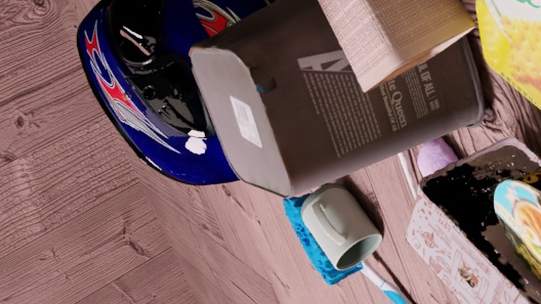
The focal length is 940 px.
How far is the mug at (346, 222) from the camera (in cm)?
136.2
